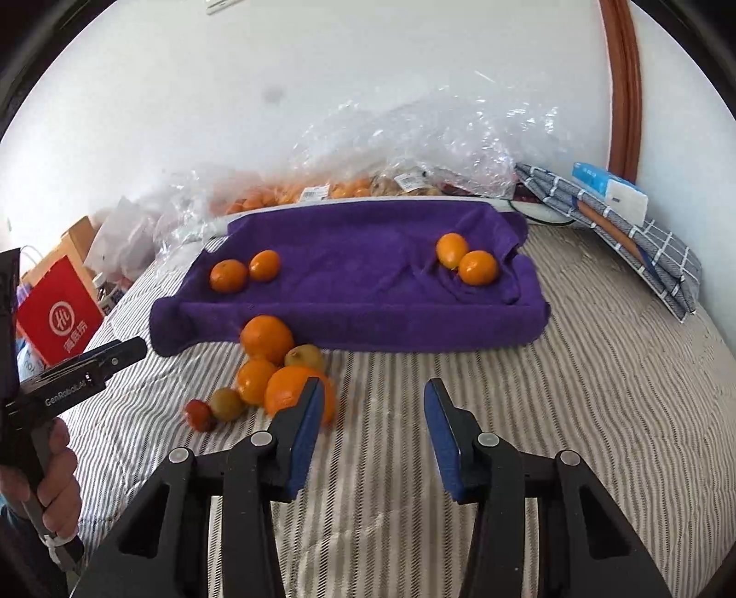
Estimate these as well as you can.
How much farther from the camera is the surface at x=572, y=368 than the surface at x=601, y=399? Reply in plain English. It's 1.0 inches farther away.
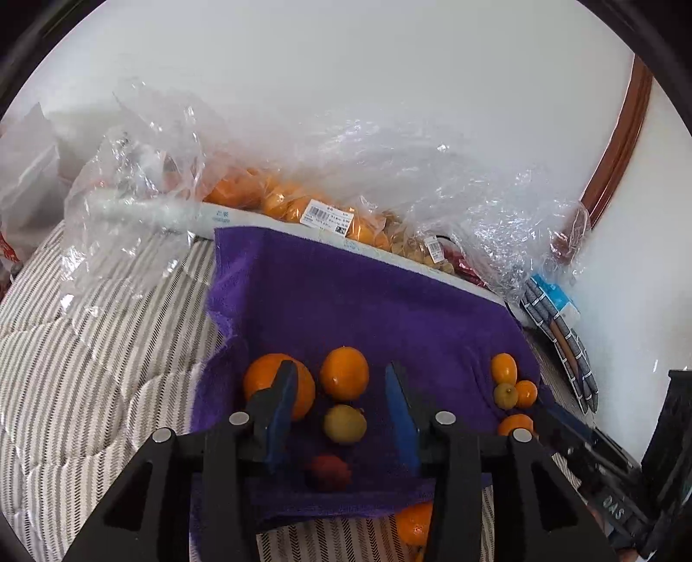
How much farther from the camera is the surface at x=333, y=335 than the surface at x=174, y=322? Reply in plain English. It's 1.8 inches farther away.
